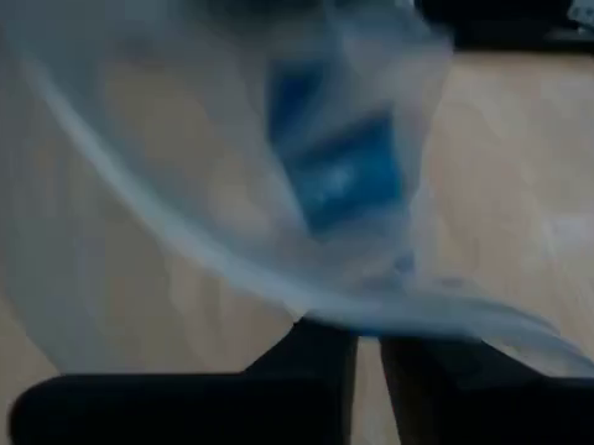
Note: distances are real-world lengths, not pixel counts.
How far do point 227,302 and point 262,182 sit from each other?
3.77 inches

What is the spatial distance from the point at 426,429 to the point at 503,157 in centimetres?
33.7

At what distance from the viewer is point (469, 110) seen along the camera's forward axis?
1.278 feet

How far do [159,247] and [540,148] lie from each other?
342mm

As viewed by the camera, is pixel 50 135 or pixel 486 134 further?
pixel 486 134

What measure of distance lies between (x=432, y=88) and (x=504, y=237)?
19.3 centimetres

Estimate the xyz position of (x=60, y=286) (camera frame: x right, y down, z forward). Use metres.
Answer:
(-0.144, 0.039, 0.254)

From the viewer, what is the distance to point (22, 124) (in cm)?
34.4

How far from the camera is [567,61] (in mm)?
469

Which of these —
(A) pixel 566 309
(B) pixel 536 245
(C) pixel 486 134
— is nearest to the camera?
(A) pixel 566 309

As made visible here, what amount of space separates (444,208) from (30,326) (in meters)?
0.285

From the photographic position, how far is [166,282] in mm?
258

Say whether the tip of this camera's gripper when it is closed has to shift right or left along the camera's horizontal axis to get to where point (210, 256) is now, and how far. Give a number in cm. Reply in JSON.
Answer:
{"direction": "left", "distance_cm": 7.4}

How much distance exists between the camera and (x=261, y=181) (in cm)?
30.2

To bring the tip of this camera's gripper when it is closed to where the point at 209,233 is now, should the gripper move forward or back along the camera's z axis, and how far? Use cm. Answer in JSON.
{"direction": "forward", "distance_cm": 16.5}

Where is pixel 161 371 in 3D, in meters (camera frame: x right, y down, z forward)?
(-0.073, 0.081, 0.223)

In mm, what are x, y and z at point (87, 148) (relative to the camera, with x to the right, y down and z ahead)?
(-165, -58, 329)

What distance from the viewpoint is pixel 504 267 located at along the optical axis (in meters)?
0.273

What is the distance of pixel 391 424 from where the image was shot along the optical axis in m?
0.208

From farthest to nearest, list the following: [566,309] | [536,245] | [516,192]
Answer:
[516,192]
[536,245]
[566,309]

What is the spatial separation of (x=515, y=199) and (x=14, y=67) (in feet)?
1.509

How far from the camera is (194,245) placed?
0.271 meters

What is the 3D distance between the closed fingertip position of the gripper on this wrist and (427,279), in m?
0.172

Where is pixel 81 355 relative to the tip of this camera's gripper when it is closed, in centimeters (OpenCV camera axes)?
(-13.7, 5.4, 12.0)

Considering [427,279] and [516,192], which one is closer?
[427,279]

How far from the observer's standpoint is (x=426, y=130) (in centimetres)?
36.6

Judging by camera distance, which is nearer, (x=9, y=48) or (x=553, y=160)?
(x=553, y=160)
